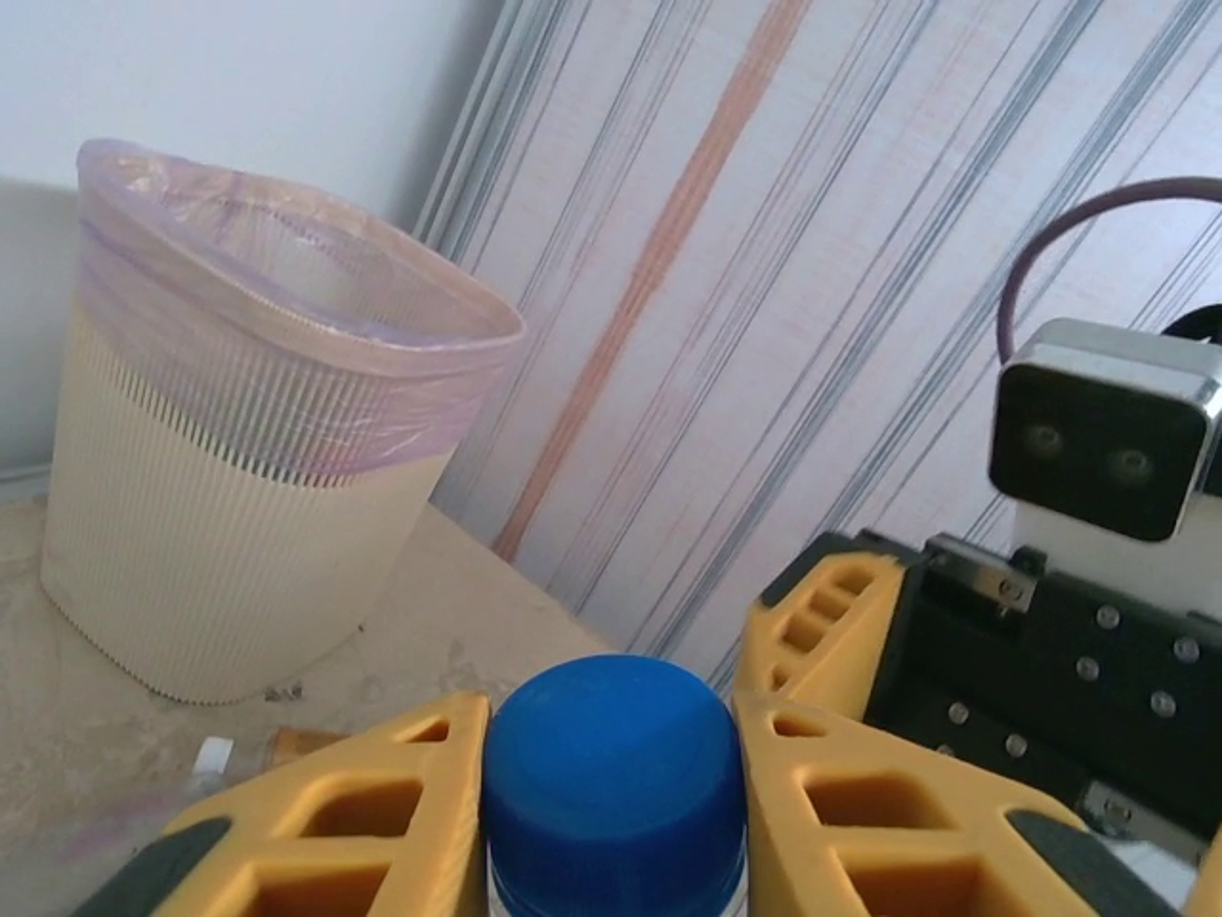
Tell me how wide the bin at column 230, row 514 is. (in millimetres) 254 mm
Let me know the length of the bin at column 230, row 514. (in millimetres) 363 mm
How far into the scene is the bin at column 230, row 514, counting from the camera (millimetres)? 425 mm
